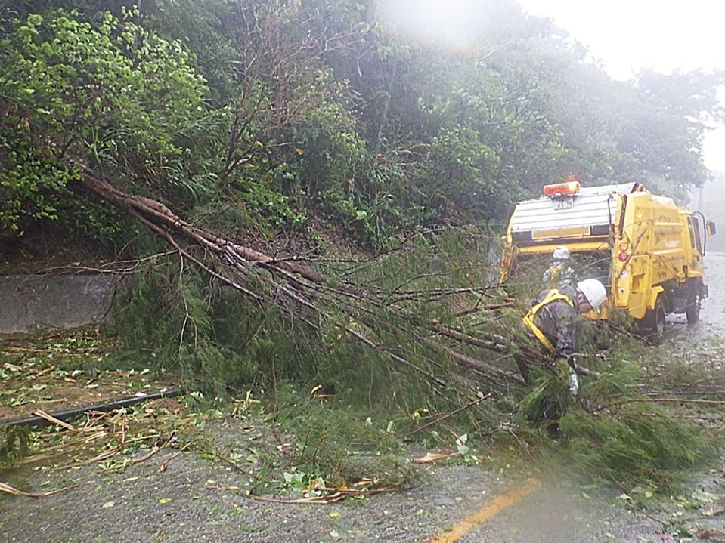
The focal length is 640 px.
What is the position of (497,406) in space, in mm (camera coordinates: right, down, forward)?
(939, 940, 4433)

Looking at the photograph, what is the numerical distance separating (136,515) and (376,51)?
37.0 ft

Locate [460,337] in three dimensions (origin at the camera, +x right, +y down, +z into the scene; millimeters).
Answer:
(741, 496, 4814)

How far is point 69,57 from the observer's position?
6115 mm

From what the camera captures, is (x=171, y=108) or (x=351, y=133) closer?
(x=171, y=108)

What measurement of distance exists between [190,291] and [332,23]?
8.09 m

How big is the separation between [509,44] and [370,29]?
634 cm

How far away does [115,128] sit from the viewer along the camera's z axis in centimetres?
693

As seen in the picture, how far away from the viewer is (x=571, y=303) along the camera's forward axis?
4498 millimetres

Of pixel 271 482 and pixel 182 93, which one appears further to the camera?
pixel 182 93

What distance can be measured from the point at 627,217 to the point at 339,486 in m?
5.91

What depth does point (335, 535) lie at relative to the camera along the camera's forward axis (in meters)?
2.98

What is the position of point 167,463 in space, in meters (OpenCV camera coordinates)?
(-1.19, 1.17, 3.86)

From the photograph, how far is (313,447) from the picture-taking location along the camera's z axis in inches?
150

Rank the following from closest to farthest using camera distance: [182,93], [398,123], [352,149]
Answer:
1. [182,93]
2. [352,149]
3. [398,123]

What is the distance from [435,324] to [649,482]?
180 cm

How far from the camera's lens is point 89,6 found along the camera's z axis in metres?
8.22

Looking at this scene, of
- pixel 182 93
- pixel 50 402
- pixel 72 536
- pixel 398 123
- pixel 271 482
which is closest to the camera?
pixel 72 536

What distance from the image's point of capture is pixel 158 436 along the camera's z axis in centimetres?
434

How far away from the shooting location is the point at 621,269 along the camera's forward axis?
25.5 feet

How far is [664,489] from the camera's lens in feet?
11.5

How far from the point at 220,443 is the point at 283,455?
527 millimetres
